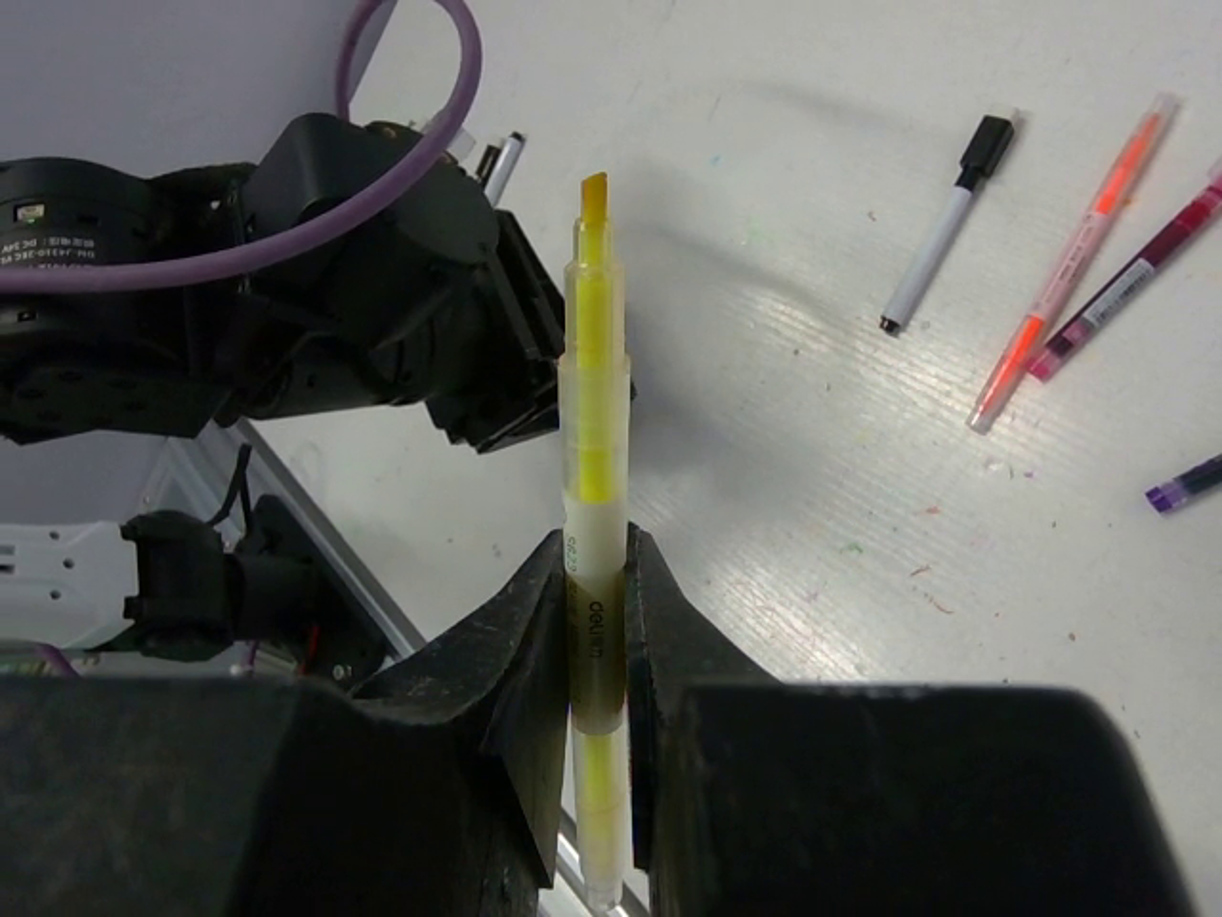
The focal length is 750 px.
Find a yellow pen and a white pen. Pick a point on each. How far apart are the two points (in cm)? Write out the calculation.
Yellow pen: pixel (592, 383), depth ~ 10.3 cm
White pen: pixel (942, 239), depth ~ 34.5 cm
Difference in the image plane ~ 17.6 cm
Depth difference = 34.5 - 10.3 = 24.2 cm
Total distance = sqrt(difference in the image plane**2 + depth difference**2) = sqrt(17.6**2 + 24.2**2) = 29.9 cm
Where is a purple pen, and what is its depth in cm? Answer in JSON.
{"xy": [1188, 482], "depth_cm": 27.9}
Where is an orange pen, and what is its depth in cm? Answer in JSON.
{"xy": [1070, 260], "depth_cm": 31.5}
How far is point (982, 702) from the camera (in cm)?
3.4
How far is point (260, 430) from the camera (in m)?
0.662
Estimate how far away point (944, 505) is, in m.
0.333
